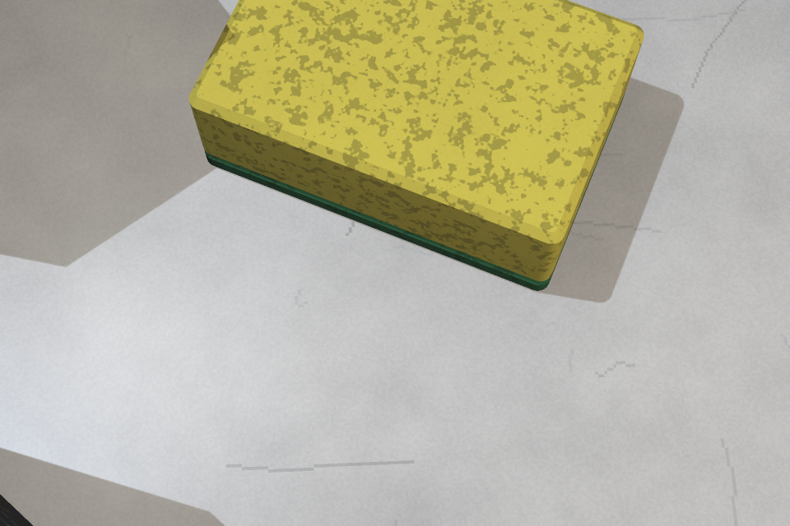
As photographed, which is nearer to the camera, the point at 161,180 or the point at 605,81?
the point at 605,81

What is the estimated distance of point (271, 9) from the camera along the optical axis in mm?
324

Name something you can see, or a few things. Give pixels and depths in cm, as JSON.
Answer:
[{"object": "sponge", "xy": [423, 116], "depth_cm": 31.5}]

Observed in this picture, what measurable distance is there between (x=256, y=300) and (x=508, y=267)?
0.062 metres

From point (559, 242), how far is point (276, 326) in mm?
73

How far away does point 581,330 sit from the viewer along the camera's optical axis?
1.096 ft

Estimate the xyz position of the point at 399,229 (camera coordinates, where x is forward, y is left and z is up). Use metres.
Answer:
(0.337, -0.001, 0.008)

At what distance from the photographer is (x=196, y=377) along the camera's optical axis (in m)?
0.330

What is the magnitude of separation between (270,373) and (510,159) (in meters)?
0.077

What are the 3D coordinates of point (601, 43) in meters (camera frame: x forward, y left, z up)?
(0.321, -0.048, 0.051)

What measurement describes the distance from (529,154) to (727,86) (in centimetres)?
7.4

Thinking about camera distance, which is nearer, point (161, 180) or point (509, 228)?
point (509, 228)

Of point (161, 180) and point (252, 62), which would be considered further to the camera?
point (161, 180)

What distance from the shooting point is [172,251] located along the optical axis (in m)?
0.341

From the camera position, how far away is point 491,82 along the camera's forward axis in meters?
0.318

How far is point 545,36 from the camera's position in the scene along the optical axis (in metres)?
0.322

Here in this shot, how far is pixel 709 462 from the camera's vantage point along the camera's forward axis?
0.323 meters

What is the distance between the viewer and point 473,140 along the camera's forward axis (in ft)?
1.026
